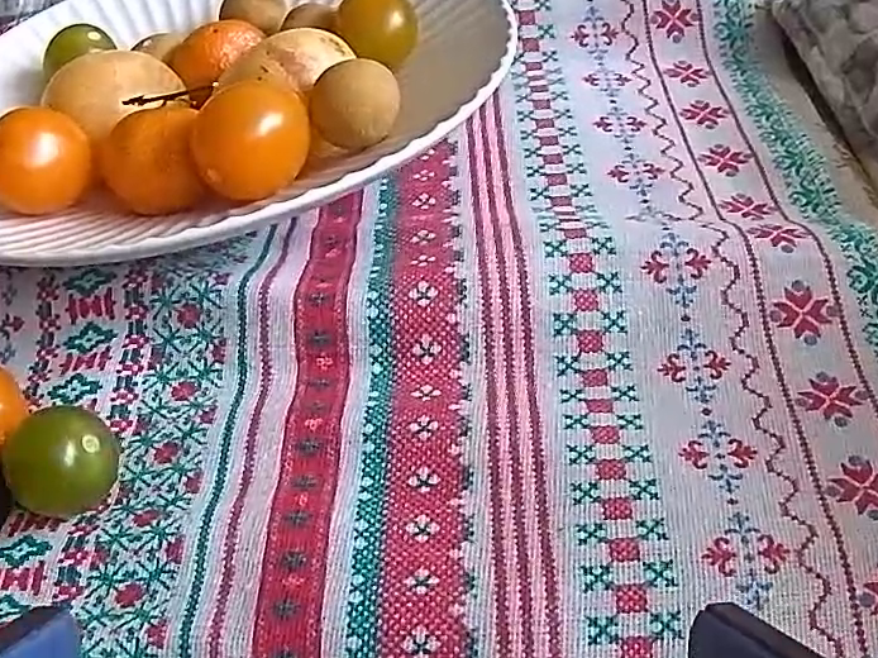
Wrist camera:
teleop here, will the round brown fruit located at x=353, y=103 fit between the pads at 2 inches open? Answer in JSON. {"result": true}
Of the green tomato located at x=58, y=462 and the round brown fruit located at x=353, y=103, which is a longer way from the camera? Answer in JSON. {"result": "round brown fruit"}
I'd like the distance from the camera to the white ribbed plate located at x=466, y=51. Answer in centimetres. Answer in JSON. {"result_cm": 28.4}
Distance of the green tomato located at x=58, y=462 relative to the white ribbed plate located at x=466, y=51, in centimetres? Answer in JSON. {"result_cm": 17.7}
